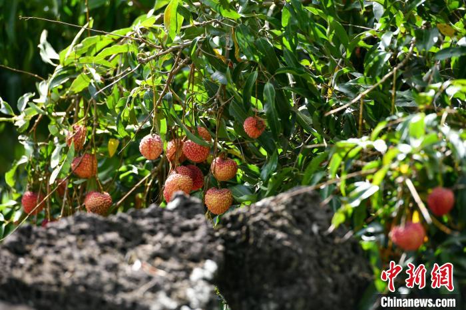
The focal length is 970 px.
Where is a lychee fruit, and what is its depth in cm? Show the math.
Pixel: (408, 236)
Endpoints: (390, 237), (425, 235)
Size in the image = sqrt((425 - 390)^2 + (237 - 235)^2) = 35 px
Actual size ≈ 3.4 cm
Depth = focal length * actual size / size in the image = 970 * 3.4 / 35 = 94.2 cm
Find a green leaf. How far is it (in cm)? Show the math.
Pixel: (271, 110)
Endpoints: (267, 82), (276, 139)
Size in the image = sqrt((276 - 267)^2 + (139 - 82)^2) = 58 px
Actual size ≈ 7.2 cm
Depth = focal length * actual size / size in the image = 970 * 7.2 / 58 = 120.4 cm
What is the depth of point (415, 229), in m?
0.944
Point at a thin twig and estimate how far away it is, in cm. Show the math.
Pixel: (84, 28)
Endpoints: (20, 16), (152, 44)
Size in the image = sqrt((152 - 20)^2 + (44 - 16)^2) = 135 px
Actual size ≈ 19.5 cm
Depth = focal length * actual size / size in the image = 970 * 19.5 / 135 = 140.1 cm
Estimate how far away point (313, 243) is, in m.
0.983
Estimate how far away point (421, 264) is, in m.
0.998
